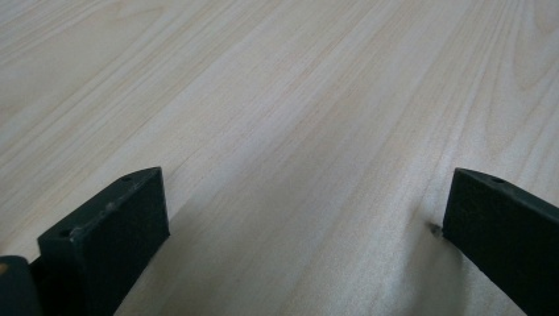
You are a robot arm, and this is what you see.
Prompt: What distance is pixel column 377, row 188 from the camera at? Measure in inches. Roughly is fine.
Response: About 4 in.

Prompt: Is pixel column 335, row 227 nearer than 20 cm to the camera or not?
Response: Yes

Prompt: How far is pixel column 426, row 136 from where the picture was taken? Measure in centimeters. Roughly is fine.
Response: Roughly 11 cm from the viewpoint.

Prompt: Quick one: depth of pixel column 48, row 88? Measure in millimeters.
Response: That's 125 mm.

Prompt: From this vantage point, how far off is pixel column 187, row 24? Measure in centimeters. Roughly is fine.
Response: That's 14 cm.

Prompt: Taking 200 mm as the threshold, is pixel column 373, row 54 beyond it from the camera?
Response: No

